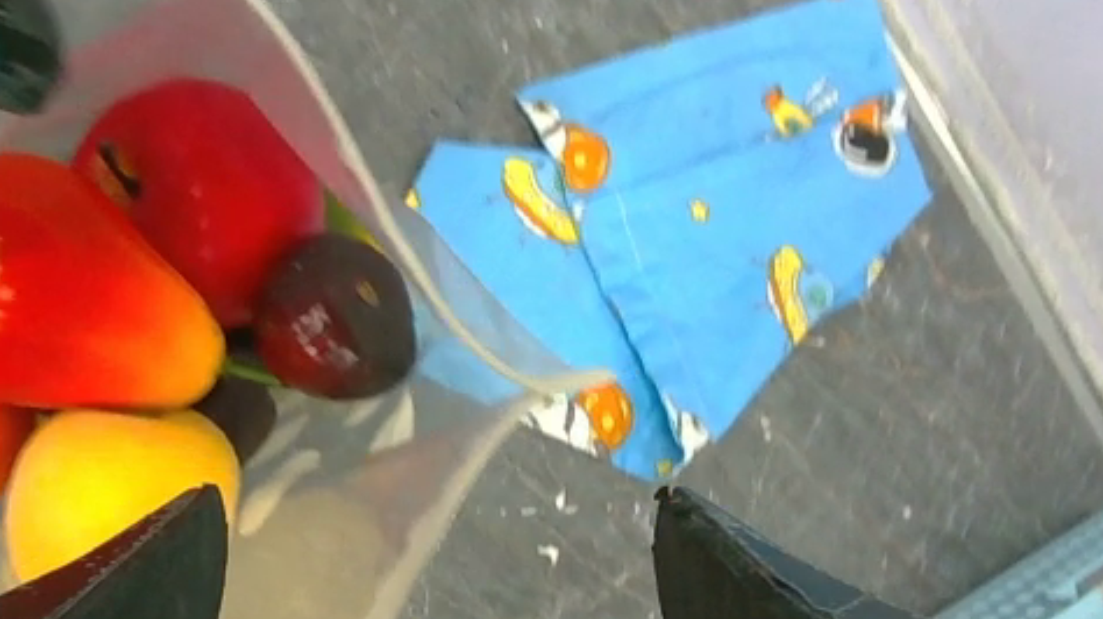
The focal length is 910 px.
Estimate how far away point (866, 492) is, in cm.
50.1
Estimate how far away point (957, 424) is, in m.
0.531
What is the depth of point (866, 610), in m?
0.093
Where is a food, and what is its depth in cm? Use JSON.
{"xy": [203, 173], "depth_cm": 26.0}
